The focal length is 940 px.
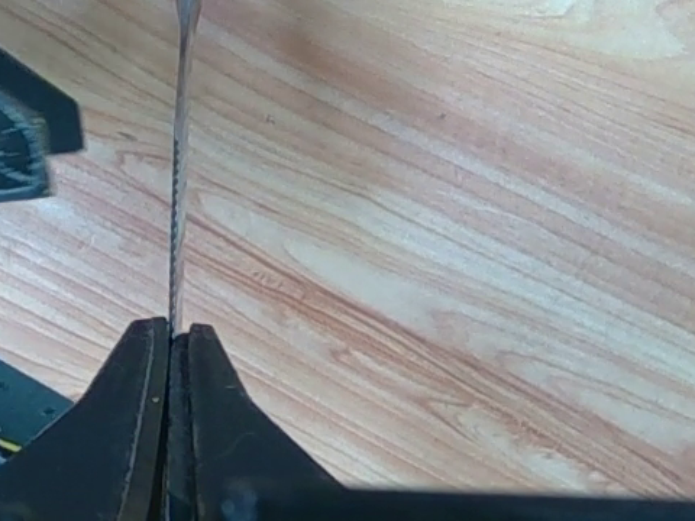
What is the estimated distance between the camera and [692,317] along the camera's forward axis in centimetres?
26.9

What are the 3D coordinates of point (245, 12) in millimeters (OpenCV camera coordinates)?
(-29, -69, 258)

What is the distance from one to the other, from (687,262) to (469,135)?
2.58 inches

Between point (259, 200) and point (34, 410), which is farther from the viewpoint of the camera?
point (34, 410)

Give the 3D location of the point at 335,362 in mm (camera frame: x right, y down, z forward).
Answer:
(-5, 29, 275)

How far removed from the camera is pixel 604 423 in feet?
0.902

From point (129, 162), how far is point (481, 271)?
0.104m

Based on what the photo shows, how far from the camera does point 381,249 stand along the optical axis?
0.269 m

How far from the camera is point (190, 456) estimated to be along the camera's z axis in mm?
90

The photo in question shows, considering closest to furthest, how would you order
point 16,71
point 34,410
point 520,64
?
point 16,71 < point 520,64 < point 34,410

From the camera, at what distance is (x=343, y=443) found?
279 mm

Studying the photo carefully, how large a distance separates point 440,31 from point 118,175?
99 mm

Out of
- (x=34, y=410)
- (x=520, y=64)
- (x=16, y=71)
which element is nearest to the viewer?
(x=16, y=71)

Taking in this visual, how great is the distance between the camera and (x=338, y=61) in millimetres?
260

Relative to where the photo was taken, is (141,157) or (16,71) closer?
(16,71)

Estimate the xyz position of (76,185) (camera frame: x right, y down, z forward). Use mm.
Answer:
(-80, -22, 268)

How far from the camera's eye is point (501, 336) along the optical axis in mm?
272

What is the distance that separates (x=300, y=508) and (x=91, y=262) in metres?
0.248

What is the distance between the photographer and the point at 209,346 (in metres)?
0.129

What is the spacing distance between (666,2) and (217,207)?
12.9cm

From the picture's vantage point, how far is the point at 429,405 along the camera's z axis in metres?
0.276

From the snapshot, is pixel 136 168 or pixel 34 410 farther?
pixel 34 410

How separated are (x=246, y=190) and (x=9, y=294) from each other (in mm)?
81
